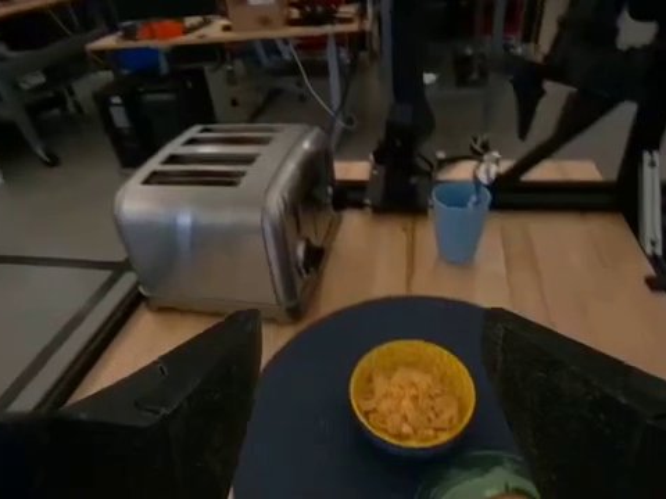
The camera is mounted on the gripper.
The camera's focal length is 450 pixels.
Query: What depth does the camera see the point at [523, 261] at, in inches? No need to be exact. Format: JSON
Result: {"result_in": 26}
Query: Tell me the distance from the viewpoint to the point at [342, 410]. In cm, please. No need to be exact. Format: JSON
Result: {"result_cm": 49}
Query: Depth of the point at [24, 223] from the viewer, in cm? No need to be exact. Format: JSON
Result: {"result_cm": 274}
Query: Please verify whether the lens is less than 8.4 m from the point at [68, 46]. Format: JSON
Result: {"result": true}
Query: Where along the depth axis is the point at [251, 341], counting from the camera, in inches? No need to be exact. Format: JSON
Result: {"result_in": 4}
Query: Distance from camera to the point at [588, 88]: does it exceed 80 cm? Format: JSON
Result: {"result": false}
